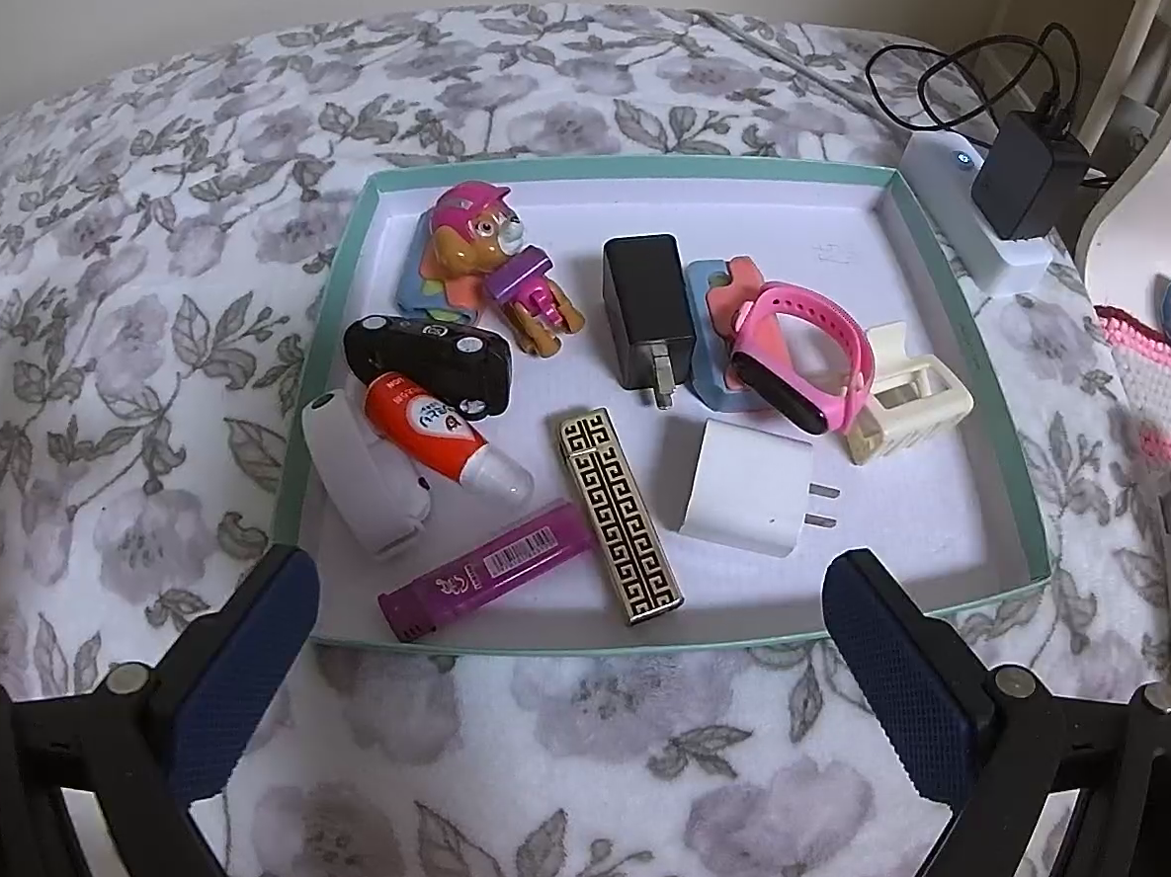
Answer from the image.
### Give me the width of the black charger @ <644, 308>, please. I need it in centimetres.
about 3.1 cm

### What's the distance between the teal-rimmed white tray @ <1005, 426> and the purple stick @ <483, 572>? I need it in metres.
about 0.221 m

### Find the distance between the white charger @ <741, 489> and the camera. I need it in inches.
about 7.9 in

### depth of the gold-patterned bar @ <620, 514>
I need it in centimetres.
about 21.0 cm

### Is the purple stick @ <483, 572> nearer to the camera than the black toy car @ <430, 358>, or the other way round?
the purple stick

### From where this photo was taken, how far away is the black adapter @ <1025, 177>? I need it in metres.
about 0.233 m

